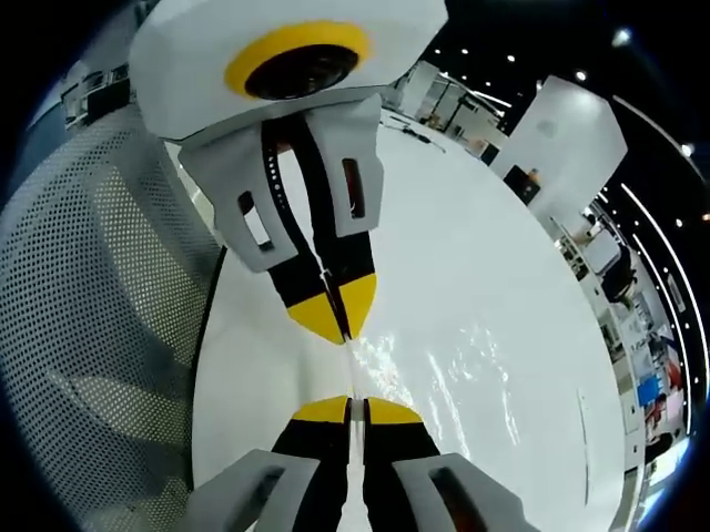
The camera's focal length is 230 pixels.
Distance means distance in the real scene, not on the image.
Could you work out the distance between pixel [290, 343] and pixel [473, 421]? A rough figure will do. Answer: Looks like 19 centimetres.
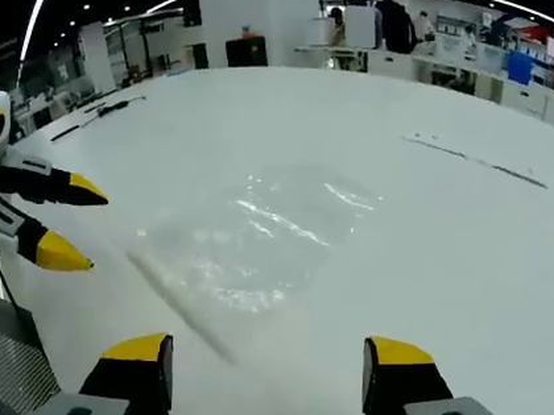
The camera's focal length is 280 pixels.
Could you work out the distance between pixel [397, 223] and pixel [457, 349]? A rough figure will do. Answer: Looks like 15 centimetres.
